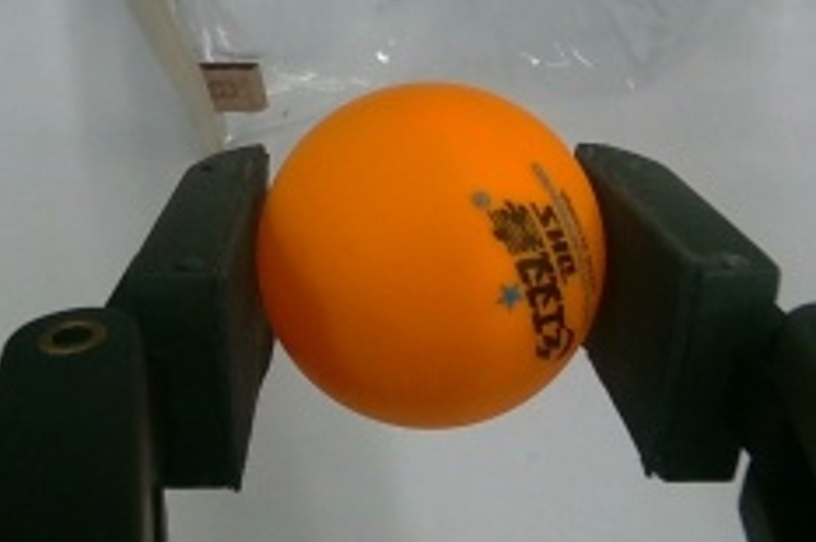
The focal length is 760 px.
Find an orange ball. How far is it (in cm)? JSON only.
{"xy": [429, 253], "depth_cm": 8.4}
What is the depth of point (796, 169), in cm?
26.8
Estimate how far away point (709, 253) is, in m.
0.08
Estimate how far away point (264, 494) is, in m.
0.25
